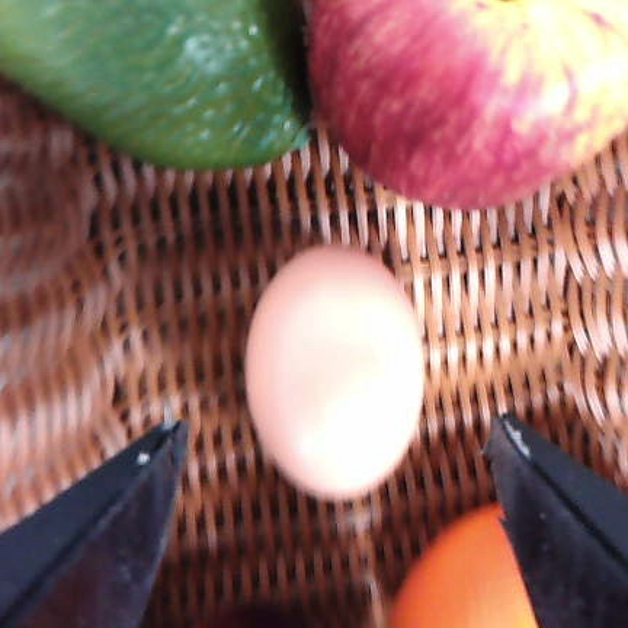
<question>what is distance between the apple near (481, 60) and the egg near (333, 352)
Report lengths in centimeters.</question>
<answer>It's about 6.9 centimeters.</answer>
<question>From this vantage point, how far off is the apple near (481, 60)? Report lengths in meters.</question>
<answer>About 0.109 meters from the camera.</answer>
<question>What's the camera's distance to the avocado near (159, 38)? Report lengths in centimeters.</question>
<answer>That's 12.3 centimeters.</answer>
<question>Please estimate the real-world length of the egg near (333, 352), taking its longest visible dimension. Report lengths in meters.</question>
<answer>close to 0.059 meters</answer>
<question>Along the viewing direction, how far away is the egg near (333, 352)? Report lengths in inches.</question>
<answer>That's 5.7 inches.</answer>
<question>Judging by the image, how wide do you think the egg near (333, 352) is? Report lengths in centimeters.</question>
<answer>4.2 centimeters or so.</answer>
